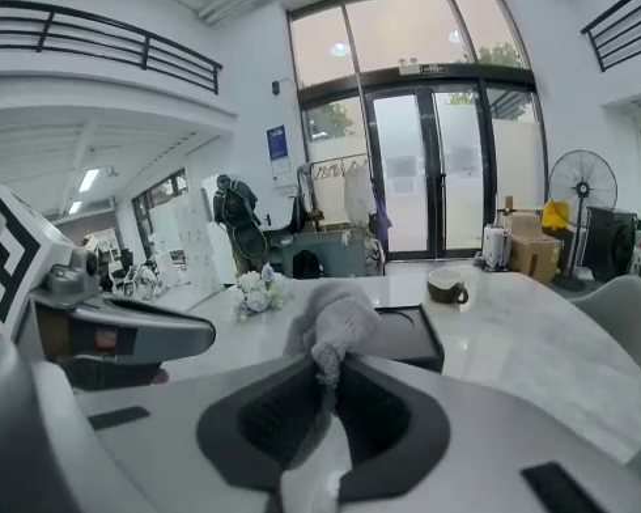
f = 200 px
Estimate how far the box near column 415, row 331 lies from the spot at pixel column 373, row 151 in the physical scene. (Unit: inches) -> 108.7
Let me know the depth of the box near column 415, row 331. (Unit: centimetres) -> 29.9
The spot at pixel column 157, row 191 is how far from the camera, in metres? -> 3.866
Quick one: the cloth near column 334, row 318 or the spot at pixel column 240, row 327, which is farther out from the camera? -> spot at pixel column 240, row 327
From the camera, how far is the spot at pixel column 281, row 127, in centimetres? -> 247.7
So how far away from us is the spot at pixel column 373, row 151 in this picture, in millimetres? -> 2487
